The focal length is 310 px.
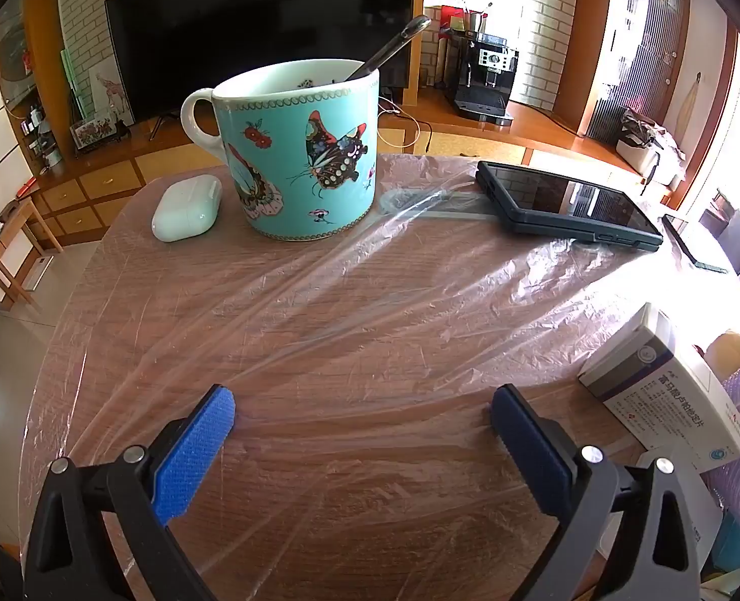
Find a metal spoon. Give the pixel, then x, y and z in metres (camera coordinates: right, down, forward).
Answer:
(395, 42), at (0.012, -0.110, 0.098)

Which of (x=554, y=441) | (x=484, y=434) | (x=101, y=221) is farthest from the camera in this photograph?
(x=101, y=221)

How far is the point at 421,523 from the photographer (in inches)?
3.37

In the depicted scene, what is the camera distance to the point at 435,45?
3.455ft

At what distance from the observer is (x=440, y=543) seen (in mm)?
81

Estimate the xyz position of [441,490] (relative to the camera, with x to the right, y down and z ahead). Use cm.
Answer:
(2.6, 6.7, 9.3)

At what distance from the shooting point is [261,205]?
0.146 meters

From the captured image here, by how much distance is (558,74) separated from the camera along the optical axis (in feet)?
3.499

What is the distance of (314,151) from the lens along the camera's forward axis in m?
0.123

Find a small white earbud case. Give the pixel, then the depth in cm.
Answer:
[187,207], 15.8 cm

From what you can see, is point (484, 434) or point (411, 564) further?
point (484, 434)

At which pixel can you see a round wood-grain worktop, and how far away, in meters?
(364, 505), 0.089 meters

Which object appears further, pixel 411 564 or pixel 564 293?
pixel 564 293

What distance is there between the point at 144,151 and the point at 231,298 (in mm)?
1336

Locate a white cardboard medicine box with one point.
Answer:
[667, 389]

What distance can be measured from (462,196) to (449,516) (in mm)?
179

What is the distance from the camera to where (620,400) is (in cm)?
9.7

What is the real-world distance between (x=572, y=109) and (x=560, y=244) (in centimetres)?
155.7

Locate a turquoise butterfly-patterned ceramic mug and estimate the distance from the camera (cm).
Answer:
[296,153], 12.1 cm

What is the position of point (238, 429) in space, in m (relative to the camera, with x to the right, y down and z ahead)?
(-0.050, 0.049, 0.103)

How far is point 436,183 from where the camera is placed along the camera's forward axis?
19.7 cm

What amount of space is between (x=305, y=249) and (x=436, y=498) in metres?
0.130
